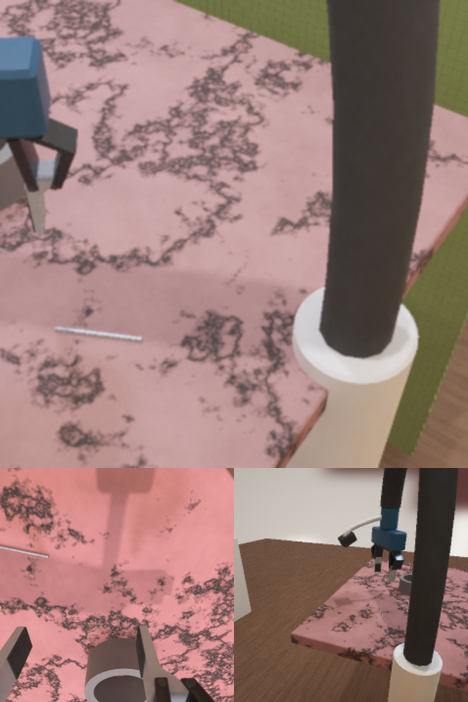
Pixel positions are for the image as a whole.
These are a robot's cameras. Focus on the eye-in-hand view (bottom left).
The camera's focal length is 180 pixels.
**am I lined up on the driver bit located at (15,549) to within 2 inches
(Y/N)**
N

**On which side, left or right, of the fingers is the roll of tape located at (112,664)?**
right

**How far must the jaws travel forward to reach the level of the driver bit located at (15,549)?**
around 8.1 centimetres

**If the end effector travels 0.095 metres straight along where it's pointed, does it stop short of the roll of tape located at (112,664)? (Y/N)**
N

